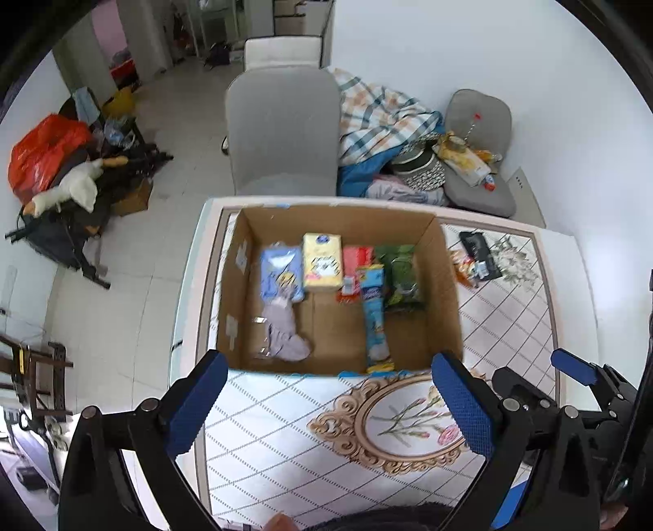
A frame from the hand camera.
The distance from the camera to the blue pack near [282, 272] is 41 cm.
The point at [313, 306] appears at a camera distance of 42 cm.
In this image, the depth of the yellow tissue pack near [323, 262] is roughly 40 cm.
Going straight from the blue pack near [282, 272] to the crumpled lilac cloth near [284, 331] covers 10 cm.
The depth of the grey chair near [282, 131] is 71 cm.
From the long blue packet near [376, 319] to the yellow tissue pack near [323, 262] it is 12 cm.
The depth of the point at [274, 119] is 67 cm.
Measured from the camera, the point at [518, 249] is 50 cm away.
